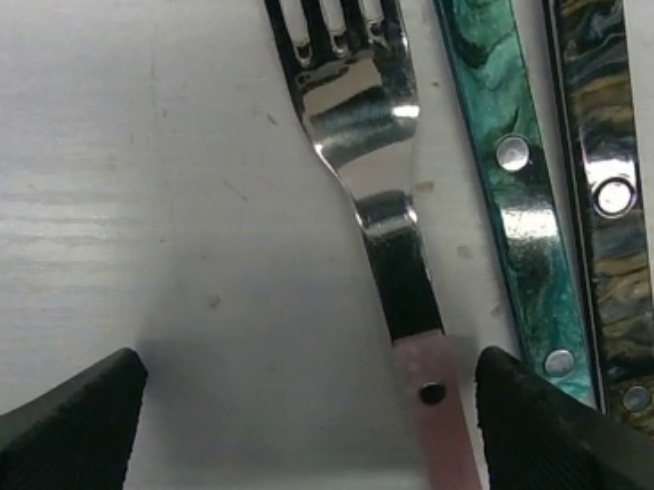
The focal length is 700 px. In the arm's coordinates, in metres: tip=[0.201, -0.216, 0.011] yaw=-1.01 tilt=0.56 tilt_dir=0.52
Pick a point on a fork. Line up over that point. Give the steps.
Fork: at (367, 138)
Going straight down, the gripper lands at: (300, 390)
Offset right in the image: about 0.013 m
Offset up in the image: about 0.055 m
Image right, in the arm's axes = (cos(yaw), sin(yaw)) = (cos(-1.01), sin(-1.01)) = (0.532, -0.847)
Image up, in the arm's axes = (-sin(yaw), cos(yaw)) = (0.847, 0.532)
Move = offset right * image right + offset up * image up = 0.013 * (0.532, -0.847) + 0.055 * (0.847, 0.532) = (0.054, 0.018) m
Goal = tip + move = (0.201, -0.216) + (0.054, 0.018) = (0.255, -0.198) m
Length of the move = sqrt(0.054^2 + 0.018^2) = 0.057 m
Lined up already (within 0.02 m)? 0.057 >= 0.02, so no
